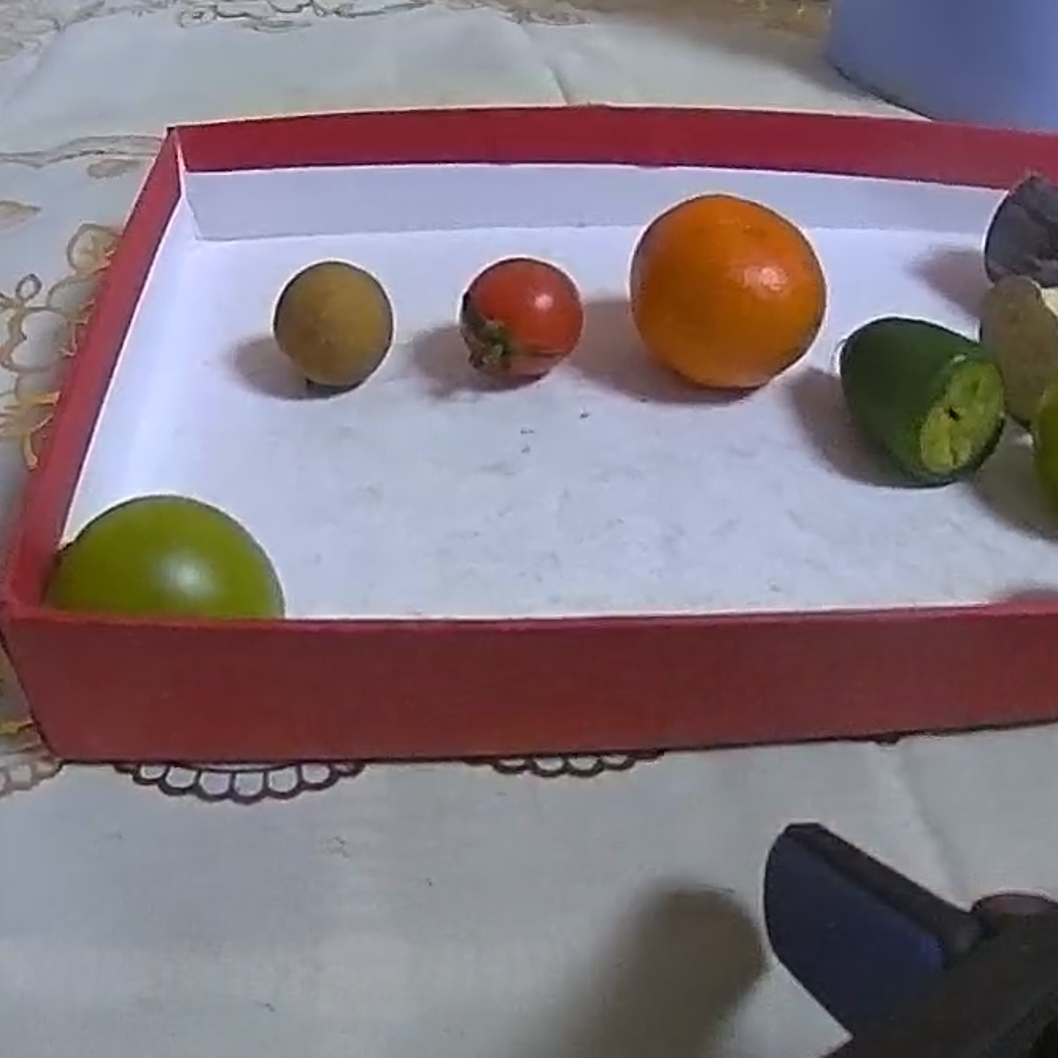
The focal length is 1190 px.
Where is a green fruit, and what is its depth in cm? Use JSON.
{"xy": [158, 553], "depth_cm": 17.4}
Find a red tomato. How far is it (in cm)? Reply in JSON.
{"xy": [520, 310], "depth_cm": 24.3}
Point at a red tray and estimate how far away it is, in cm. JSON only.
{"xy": [599, 553], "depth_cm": 21.6}
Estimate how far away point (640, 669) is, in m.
0.16
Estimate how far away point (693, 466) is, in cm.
23.4
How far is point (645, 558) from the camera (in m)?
0.21
